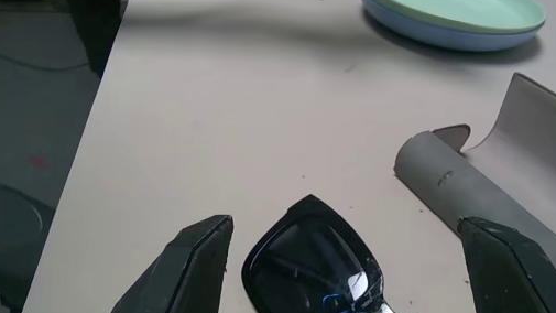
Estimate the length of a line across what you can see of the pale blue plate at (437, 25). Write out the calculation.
True span ≈ 14.5 cm
Edges: (365, 9), (520, 44)
Span in pixels = √((520 - 365)² + (44 - 9)²) = 159 px
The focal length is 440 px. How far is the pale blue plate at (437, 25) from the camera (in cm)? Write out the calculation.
Distance from the camera = focal length · true span / span in pixels = 440 · 14.5 / 159 = 40.1 cm
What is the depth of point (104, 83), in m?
0.285
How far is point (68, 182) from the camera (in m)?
0.214
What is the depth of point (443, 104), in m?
0.322
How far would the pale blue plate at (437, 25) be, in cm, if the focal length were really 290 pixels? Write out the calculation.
Distance from the camera = focal length · true span / span in pixels = 290 · 14.5 / 159 = 26.4 cm
